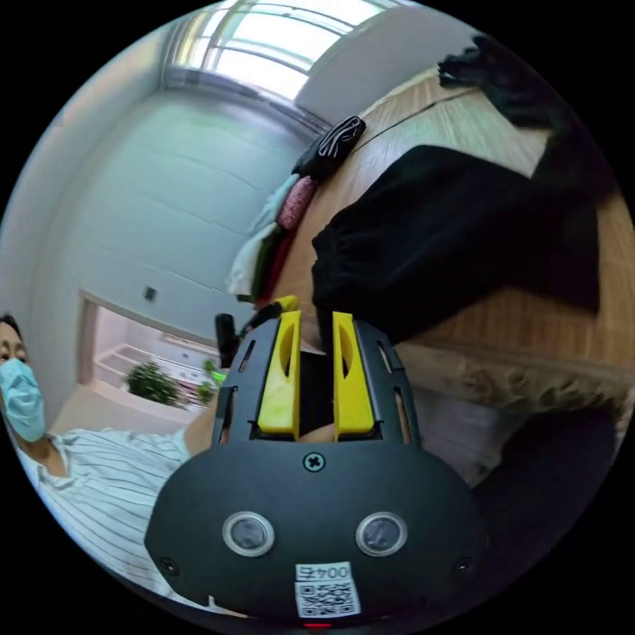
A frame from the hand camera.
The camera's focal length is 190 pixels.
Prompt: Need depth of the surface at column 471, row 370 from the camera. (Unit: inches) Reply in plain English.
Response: The distance from the camera to the surface at column 471, row 370 is 7.8 in.

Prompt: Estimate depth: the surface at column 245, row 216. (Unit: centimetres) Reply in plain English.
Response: The surface at column 245, row 216 is at a depth of 193.0 cm.

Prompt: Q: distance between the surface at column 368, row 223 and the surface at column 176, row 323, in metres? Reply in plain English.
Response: The distance separating the surface at column 368, row 223 and the surface at column 176, row 323 is roughly 2.200 m.

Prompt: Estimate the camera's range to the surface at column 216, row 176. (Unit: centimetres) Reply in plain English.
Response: Relative to the camera, the surface at column 216, row 176 sits at a depth of 164.9 cm.

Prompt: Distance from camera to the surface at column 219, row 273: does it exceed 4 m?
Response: No

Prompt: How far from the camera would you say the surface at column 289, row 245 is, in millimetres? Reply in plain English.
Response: Looking through the camera, the surface at column 289, row 245 is about 1063 mm away.

